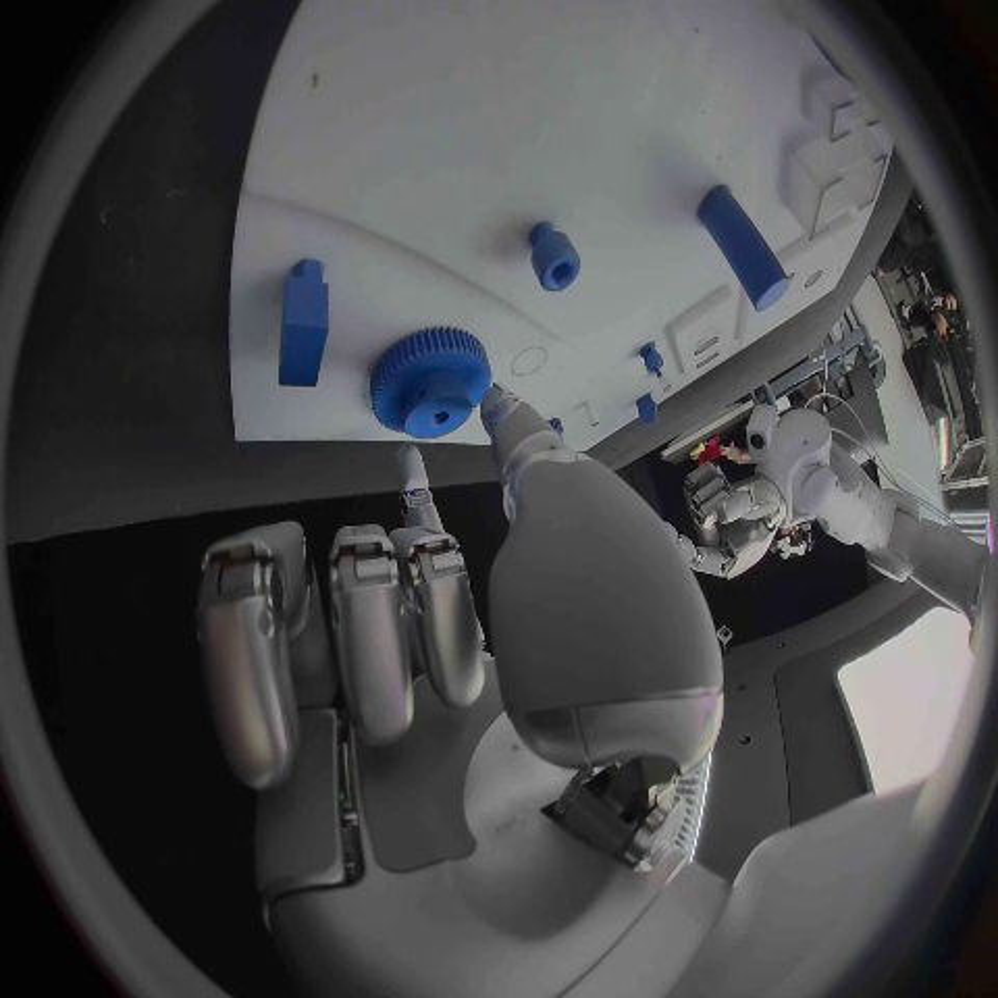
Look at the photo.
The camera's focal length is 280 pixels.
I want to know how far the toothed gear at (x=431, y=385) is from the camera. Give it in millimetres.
114
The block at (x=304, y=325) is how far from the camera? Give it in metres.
0.056
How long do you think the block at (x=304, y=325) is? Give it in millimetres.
30
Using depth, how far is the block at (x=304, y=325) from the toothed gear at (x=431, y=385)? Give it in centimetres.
6.2
